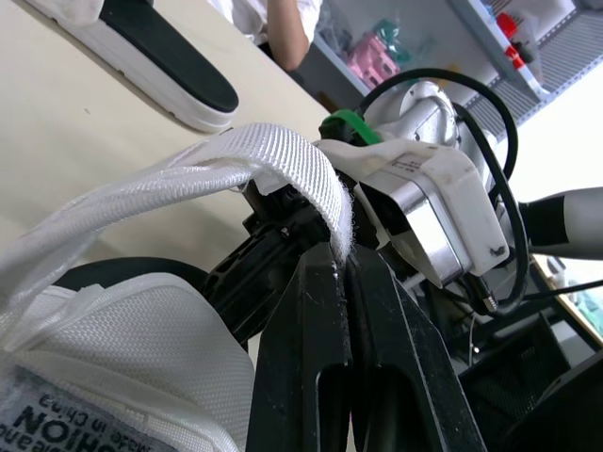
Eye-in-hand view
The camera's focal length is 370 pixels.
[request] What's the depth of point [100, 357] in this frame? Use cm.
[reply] Somewhere near 10 cm.
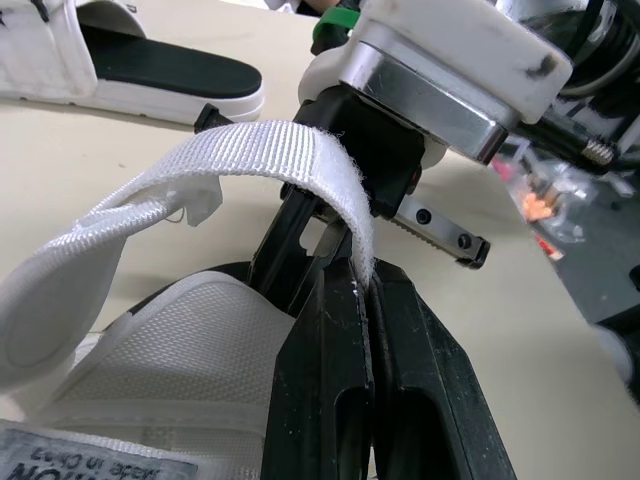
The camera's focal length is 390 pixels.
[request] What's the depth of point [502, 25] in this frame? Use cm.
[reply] Somewhere near 8 cm.
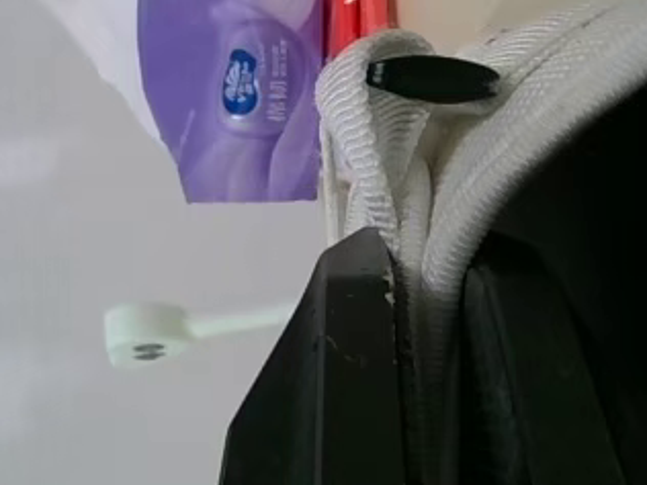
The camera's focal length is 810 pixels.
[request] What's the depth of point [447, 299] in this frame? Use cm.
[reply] Somewhere near 8 cm.
